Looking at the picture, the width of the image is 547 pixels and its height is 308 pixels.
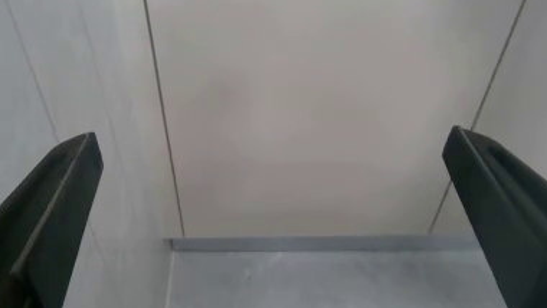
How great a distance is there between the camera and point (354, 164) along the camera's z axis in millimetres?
688

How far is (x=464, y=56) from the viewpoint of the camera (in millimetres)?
571

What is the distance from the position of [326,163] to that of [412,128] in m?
0.13

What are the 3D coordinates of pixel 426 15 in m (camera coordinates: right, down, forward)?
(0.166, -0.152, 0.527)

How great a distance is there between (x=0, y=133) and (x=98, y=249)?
0.655ft

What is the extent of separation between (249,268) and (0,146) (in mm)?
629

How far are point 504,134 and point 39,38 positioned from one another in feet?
1.97

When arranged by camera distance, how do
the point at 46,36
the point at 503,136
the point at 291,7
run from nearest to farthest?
the point at 46,36 < the point at 291,7 < the point at 503,136

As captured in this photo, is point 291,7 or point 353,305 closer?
point 291,7

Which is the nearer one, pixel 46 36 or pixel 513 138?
pixel 46 36

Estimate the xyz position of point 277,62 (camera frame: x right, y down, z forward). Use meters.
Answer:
(0.003, -0.107, 0.557)

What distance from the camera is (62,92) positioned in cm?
35.5

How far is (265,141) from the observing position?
2.116ft

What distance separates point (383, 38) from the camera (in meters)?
0.55

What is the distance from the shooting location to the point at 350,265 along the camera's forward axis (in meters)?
0.86

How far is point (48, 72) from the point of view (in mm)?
332

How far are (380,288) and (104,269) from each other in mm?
537

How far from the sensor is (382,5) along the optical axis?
516mm

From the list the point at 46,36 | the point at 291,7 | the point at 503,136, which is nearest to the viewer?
the point at 46,36

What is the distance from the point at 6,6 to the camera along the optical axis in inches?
10.76

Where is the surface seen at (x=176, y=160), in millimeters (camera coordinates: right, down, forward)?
(-139, 9, 656)

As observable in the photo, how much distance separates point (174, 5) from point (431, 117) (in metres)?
0.36

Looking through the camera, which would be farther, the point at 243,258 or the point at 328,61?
the point at 243,258
